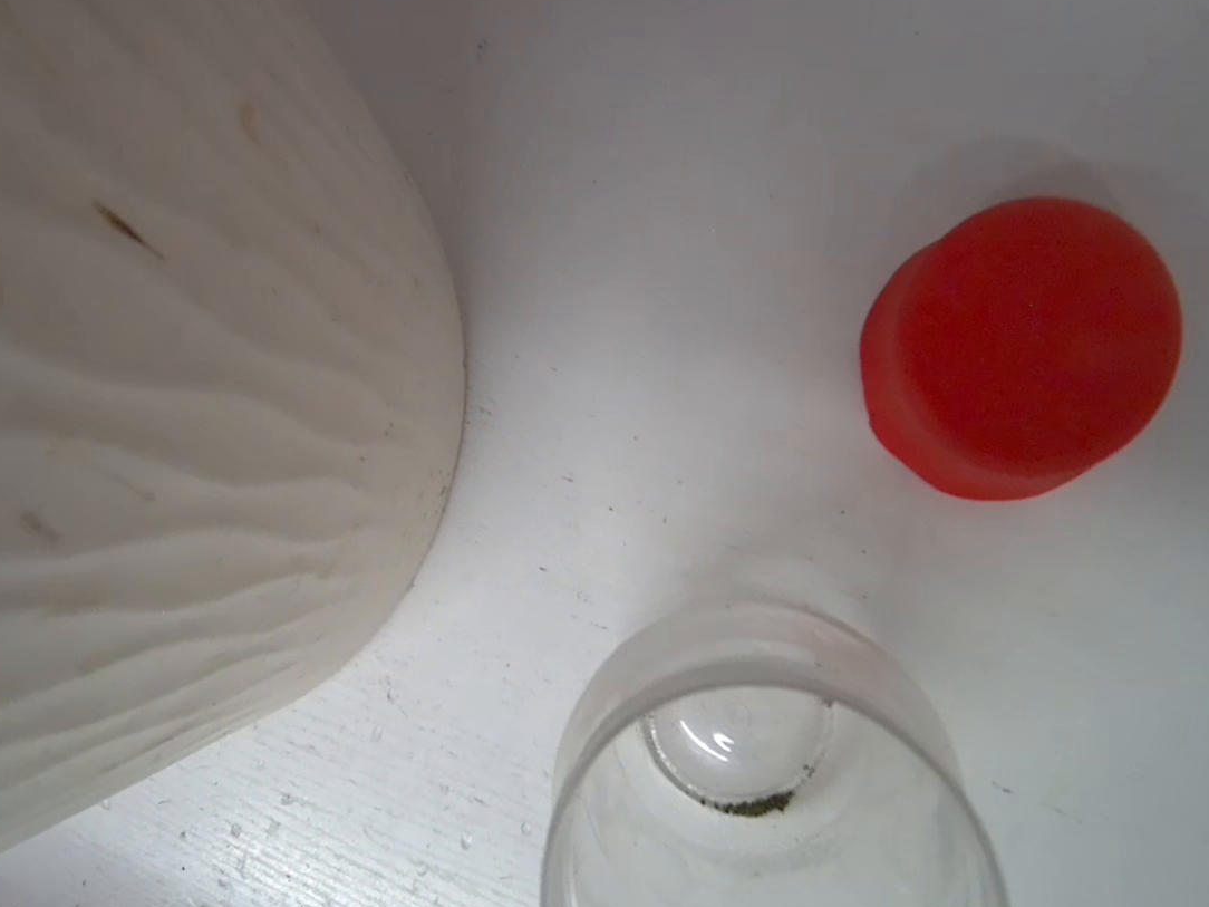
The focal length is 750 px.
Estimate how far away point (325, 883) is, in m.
0.249
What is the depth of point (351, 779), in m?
0.246
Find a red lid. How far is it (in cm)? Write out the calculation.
Location: (1023, 333)
Opposite edges: (946, 234), (1093, 464)
Span in pixels = √((1093 − 946)² + (464 − 234)²) = 273 px
Actual span ≈ 6.4 cm
Depth = focal length × actual span ÷ span in pixels = 750 × 6.4 ÷ 273 = 17.6 cm
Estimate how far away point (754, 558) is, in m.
0.224
